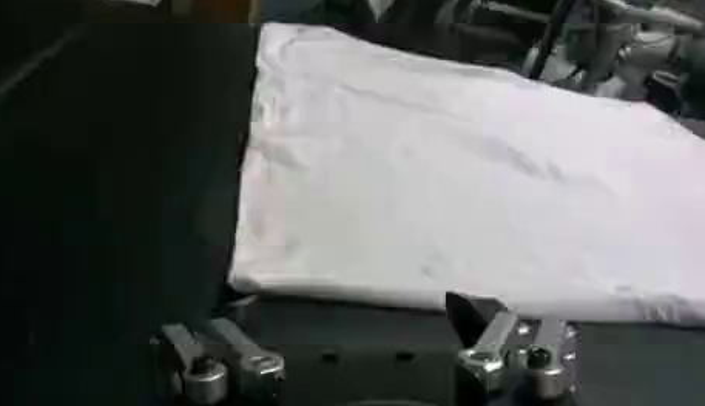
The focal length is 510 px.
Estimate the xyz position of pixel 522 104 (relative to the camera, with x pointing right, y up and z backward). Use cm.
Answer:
(18.5, 10.8, -56.1)

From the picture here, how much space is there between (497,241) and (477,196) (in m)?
0.050

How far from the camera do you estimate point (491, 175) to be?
0.436 m

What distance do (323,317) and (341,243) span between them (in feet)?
0.200

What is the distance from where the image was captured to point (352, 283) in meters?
0.306

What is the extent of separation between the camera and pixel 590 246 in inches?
15.18

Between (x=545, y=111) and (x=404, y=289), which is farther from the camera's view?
(x=545, y=111)

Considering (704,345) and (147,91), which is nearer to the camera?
(704,345)

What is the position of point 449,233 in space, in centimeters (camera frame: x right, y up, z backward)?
(6.8, -2.2, -36.4)

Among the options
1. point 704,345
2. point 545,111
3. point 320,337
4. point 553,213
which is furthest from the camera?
point 545,111

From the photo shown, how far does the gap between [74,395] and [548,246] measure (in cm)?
31.2

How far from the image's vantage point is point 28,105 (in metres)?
0.372

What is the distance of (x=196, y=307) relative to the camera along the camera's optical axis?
0.270 meters

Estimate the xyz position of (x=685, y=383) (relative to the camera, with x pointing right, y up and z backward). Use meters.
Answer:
(0.192, -0.104, -0.304)

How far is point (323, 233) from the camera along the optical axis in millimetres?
336

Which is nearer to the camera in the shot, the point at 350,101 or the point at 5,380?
the point at 5,380

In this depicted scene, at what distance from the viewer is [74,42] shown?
46.2 centimetres

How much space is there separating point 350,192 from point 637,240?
227 millimetres

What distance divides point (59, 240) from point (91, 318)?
6.1cm

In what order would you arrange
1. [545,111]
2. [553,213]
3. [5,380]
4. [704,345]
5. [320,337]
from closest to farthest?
[5,380]
[320,337]
[704,345]
[553,213]
[545,111]

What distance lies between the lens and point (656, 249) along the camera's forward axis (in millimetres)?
398

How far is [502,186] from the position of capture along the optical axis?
42.6 centimetres

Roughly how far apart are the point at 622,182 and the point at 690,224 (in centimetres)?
6.3
